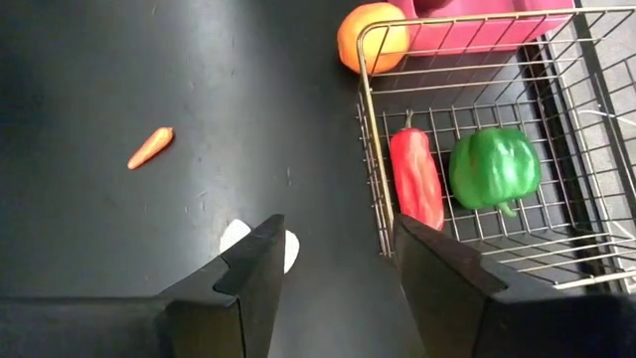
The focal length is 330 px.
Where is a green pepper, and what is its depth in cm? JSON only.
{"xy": [495, 169], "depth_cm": 29.6}
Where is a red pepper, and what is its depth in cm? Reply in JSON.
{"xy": [415, 177], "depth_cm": 32.8}
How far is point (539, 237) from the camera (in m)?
0.359
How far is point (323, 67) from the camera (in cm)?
37.8
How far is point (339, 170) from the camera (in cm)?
35.4
